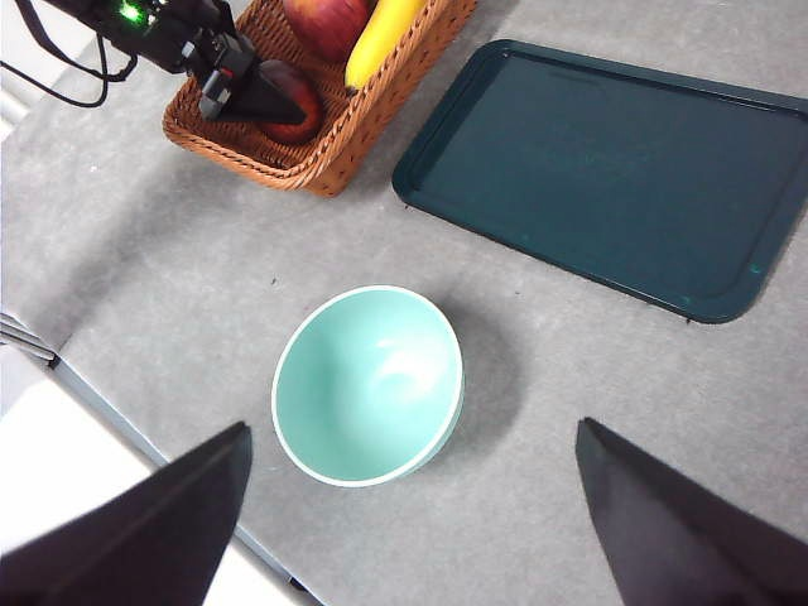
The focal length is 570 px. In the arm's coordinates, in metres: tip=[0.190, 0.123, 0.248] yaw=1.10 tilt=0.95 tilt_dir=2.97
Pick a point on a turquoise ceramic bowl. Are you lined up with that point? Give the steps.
Turquoise ceramic bowl: pixel (369, 375)
Going straight down, the gripper lands at: (569, 553)
Error right in the picture ≈ -0.119 m
Error up in the picture ≈ 0.113 m
Picture right, in the arm's axes = (cos(yaw), sin(yaw)) = (cos(1.10), sin(1.10)) = (0.454, 0.891)
Picture up, in the arm's axes = (-sin(yaw), cos(yaw)) = (-0.891, 0.454)
Move = error right · picture right + error up · picture up = -0.119 · (0.454, 0.891) + 0.113 · (-0.891, 0.454) = (-0.155, -0.055) m
New position = tip + move = (0.190, 0.123) + (-0.155, -0.055) = (0.035, 0.068) m
Distance to move = √((-0.155)² + (-0.055)²) = 0.164 m
Lined up (within 0.02 m)? 0.164 ≥ 0.02, so no
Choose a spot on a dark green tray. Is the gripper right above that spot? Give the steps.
Dark green tray: pixel (658, 183)
Going straight down, the gripper lands at: (569, 553)
Error right in the picture ≈ 0.086 m
Error up in the picture ≈ 0.218 m
Picture right, in the arm's axes = (cos(yaw), sin(yaw)) = (cos(1.10), sin(1.10)) = (0.454, 0.891)
Picture up, in the arm's axes = (-sin(yaw), cos(yaw)) = (-0.891, 0.454)
Move = error right · picture right + error up · picture up = 0.086 · (0.454, 0.891) + 0.218 · (-0.891, 0.454) = (-0.155, 0.176) m
New position = tip + move = (0.190, 0.123) + (-0.155, 0.176) = (0.035, 0.299) m
Distance to move = √((-0.155)² + 0.176²) = 0.235 m
Lined up (within 0.02 m)? 0.235 ≥ 0.02, so no
